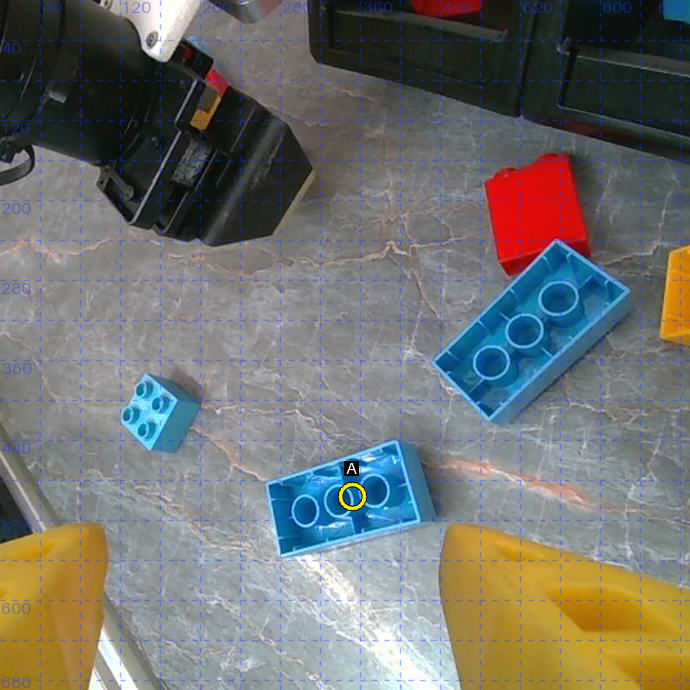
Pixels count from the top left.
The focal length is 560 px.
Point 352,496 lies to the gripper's right.
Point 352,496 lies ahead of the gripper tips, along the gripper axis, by 4.1 inches.
